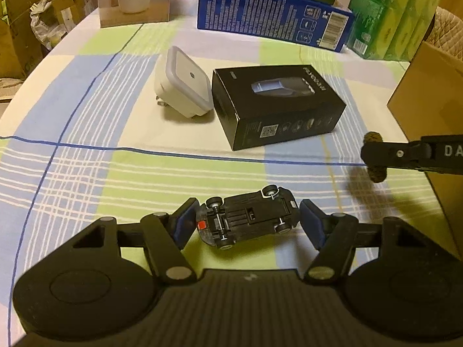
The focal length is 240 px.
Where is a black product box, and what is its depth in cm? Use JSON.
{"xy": [263, 105], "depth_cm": 21.8}
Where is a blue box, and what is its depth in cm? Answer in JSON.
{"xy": [228, 7], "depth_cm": 36.1}
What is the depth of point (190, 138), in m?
0.233
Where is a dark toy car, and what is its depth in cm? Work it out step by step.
Location: (252, 215)
Edges: (197, 229), (295, 201)
Size in the image = √((295 - 197)² + (229 - 201)²) = 102 px
Physical size ≈ 6.1 cm
Distance from the camera = focal length · physical size / size in the image = 240 · 6.1 / 102 = 14.4 cm
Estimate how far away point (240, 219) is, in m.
0.135
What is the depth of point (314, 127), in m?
0.255
